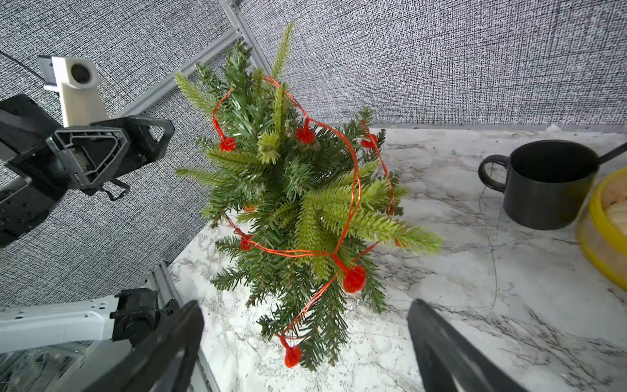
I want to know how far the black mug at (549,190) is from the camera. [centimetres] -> approx. 28.2 centimetres
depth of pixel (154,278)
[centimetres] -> approx. 74.4 centimetres
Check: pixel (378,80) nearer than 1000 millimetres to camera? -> yes
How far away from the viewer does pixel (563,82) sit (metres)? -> approx. 0.376 metres
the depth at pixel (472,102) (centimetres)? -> approx. 49.0 centimetres
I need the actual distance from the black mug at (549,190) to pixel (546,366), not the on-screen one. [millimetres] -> approx. 193 millimetres
